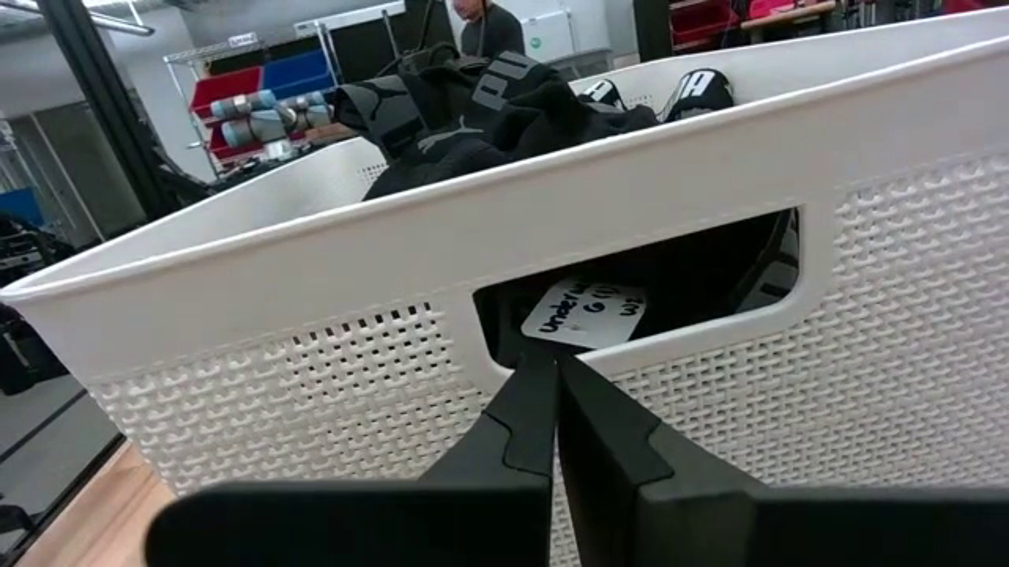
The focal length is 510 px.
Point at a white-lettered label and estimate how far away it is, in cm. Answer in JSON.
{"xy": [587, 314], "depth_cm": 17.3}
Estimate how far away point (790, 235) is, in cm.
13.5
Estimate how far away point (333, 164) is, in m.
0.379
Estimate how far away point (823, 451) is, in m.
0.154
